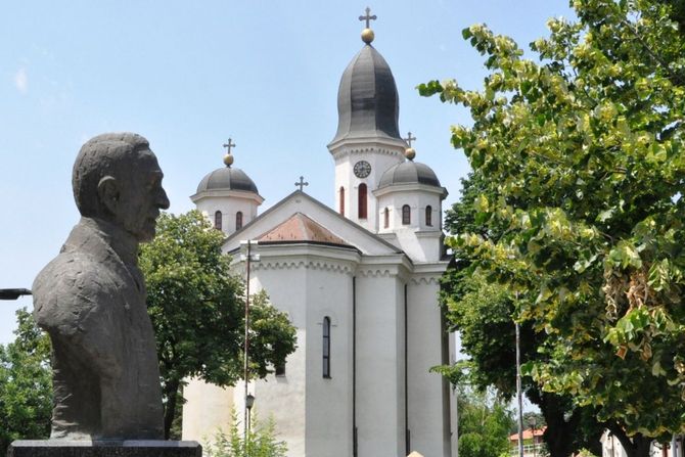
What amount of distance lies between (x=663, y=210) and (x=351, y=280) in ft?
117

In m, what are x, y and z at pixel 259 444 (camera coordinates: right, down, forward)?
(-1.86, 4.82, 22.62)

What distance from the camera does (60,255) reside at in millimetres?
6824

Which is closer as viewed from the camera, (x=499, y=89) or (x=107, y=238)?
(x=107, y=238)

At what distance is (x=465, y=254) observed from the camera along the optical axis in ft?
42.0

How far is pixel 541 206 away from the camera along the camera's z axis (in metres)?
11.5

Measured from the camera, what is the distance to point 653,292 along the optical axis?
916 cm

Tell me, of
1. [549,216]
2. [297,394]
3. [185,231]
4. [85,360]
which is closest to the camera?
[85,360]

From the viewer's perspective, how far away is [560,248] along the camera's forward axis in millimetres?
9773

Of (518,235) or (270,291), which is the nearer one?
(518,235)

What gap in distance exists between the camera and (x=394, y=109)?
54.6m

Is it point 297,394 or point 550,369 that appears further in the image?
point 297,394

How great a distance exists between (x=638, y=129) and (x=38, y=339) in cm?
2520

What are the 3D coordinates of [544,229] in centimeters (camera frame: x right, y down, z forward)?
(186, 1, 931)

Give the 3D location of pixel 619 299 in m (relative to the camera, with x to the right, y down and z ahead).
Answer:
(2.63, 0.67, 9.65)

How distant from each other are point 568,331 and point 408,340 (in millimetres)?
37835

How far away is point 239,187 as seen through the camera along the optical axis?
53.0 m

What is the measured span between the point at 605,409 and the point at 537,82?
3786 mm

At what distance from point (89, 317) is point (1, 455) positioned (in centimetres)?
3563

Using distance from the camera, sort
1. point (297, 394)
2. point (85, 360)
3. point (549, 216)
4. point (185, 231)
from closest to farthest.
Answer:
point (85, 360) → point (549, 216) → point (185, 231) → point (297, 394)

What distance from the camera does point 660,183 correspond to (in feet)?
31.5

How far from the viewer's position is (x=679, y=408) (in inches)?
433

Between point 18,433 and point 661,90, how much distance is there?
31562mm
